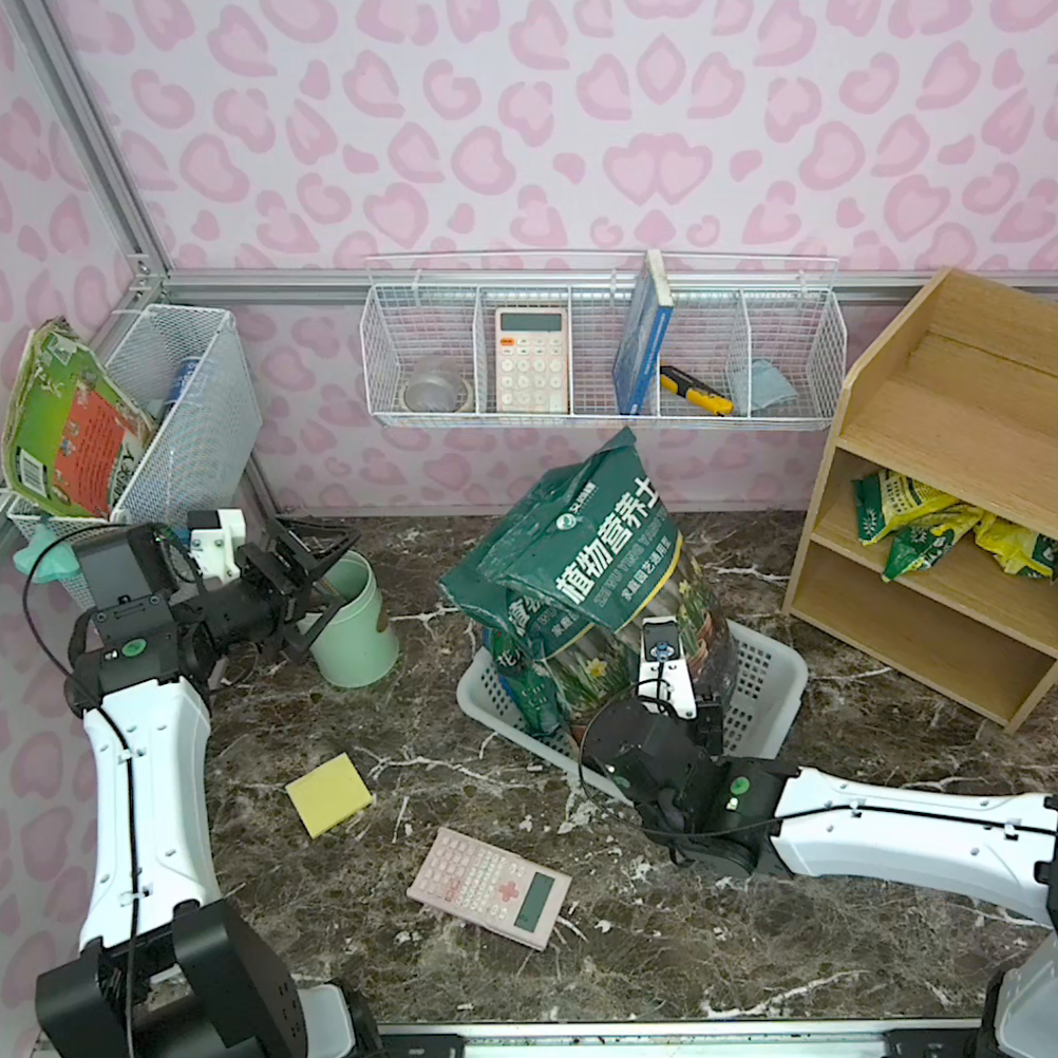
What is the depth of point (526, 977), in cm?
81.2
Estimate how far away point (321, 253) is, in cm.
95.4
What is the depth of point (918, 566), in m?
0.905
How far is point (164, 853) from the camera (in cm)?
44.1
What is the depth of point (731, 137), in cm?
86.0
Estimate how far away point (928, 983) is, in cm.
80.2
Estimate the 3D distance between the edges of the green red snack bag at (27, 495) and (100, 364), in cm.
16.3
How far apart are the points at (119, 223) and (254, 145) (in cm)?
17.8
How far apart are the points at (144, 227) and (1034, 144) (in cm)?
100.3
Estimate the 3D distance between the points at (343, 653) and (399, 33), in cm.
68.8
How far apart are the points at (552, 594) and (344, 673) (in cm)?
42.4
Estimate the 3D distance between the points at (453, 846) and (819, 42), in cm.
92.8
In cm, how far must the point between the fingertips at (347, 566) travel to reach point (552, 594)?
20.1
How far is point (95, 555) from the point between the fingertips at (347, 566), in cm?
22.5
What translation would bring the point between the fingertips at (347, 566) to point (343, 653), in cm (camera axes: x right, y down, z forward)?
-8.3, 10.8, 23.6
